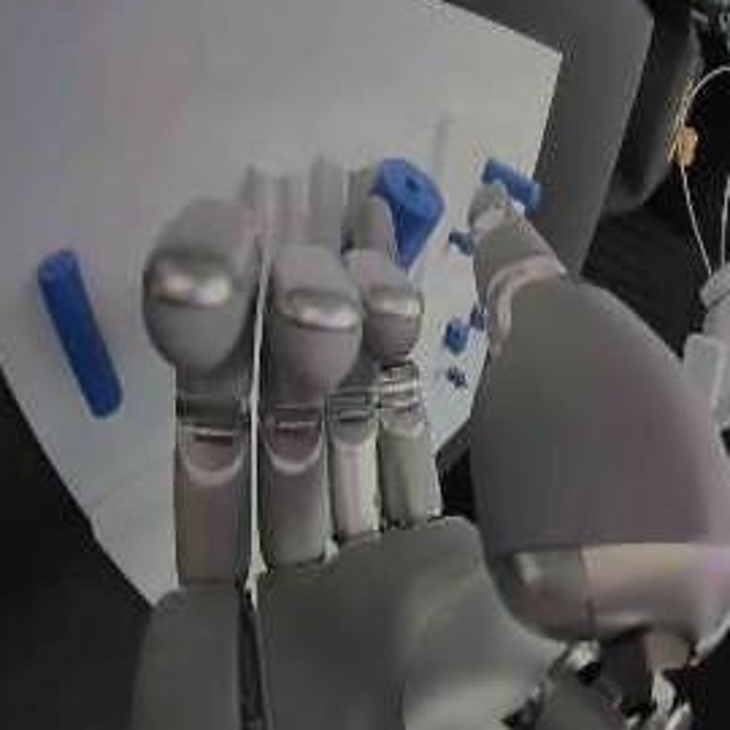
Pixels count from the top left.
Question: camera to the point at (155, 144) distance pls
Reply in plain English.
Answer: Approximately 10.6 cm.

Question: camera to the point at (128, 477) distance pls
Reply in plain English.
Answer: Approximately 16.3 cm.

Question: camera to the point at (634, 168) distance pls
Reply in plain English.
Answer: Approximately 96.7 cm.

Question: camera to the point at (715, 342) distance pls
Reply in plain English.
Answer: Approximately 17.8 cm.

